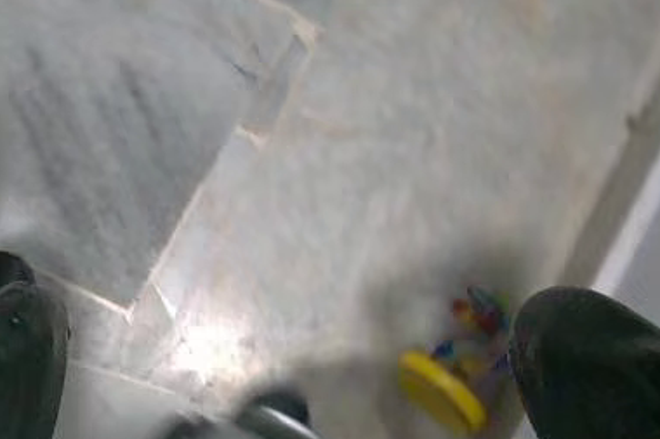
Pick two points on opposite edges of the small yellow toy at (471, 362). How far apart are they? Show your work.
Physical size ≈ 10.5 cm
Edges: (425, 411), (507, 324)
Apparent size = √((507 − 425)² + (411 − 324)²) = 120 px
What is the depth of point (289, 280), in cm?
63.5
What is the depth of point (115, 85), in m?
0.654
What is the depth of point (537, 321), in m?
0.097
